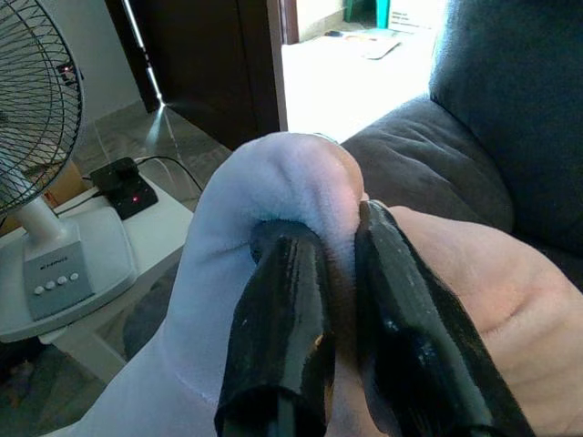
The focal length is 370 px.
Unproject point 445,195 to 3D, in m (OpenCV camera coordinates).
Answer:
(0.210, -0.020, 0.500)

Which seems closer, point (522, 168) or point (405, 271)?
point (405, 271)

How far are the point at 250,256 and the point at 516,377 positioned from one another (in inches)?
3.24

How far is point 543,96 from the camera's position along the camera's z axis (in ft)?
1.626

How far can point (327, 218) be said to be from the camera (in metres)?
0.083

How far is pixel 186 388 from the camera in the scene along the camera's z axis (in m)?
0.116

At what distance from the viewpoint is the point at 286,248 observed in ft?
0.239

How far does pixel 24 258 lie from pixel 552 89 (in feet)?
2.920

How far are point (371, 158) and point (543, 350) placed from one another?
0.442 metres

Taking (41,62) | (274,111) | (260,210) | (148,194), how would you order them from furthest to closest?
(274,111)
(148,194)
(41,62)
(260,210)

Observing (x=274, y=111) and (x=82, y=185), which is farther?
(x=274, y=111)

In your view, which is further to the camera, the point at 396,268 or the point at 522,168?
the point at 522,168

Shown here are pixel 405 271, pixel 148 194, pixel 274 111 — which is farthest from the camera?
pixel 274 111

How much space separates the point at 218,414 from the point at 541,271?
0.109m

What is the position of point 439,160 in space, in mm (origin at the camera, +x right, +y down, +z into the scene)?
(216, -72, 537)

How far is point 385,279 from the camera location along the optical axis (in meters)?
0.065

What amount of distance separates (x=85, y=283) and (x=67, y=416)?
0.462m

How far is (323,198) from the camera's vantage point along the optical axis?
85 millimetres

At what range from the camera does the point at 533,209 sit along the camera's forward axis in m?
0.548

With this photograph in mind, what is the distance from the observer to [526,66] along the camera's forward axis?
0.503m

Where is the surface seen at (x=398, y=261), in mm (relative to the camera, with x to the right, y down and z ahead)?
(20, 10, 68)

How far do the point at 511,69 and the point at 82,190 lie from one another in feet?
2.983

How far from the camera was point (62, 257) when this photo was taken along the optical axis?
659mm
